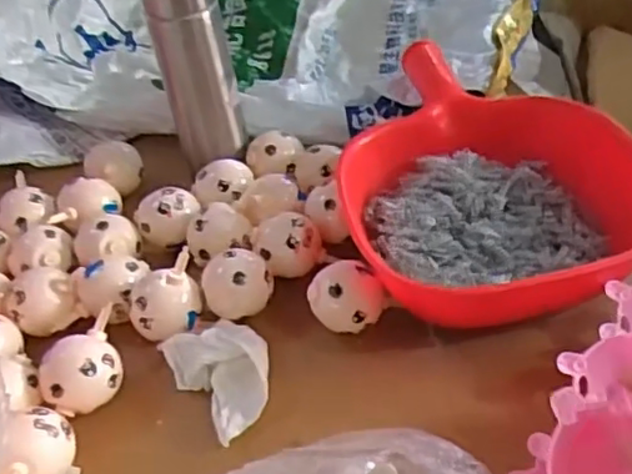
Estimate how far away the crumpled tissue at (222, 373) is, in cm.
46.7
